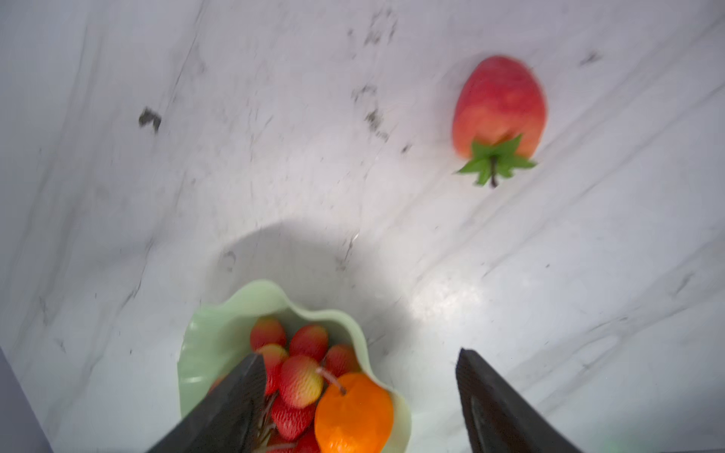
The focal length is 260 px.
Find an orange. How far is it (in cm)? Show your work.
Location: (353, 417)
Edge pixels: (315, 412), (393, 412)
Apparent size = 393 − 315 = 78 px
Physical size ≈ 6.0 cm
Depth = focal length × physical size / apparent size = 260 × 6.0 / 78 = 20.0 cm
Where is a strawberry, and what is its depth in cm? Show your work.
Location: (308, 343)
Edge pixels: (292, 337), (328, 345)
Apparent size = √((328 − 292)² + (345 − 337)²) = 37 px
Physical size ≈ 3.5 cm
Depth = focal length × physical size / apparent size = 260 × 3.5 / 37 = 24.6 cm
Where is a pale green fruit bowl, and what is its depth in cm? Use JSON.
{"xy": [215, 346], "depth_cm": 25.3}
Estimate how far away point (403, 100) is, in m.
0.213
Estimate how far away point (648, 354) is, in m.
0.200
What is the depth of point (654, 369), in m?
0.201
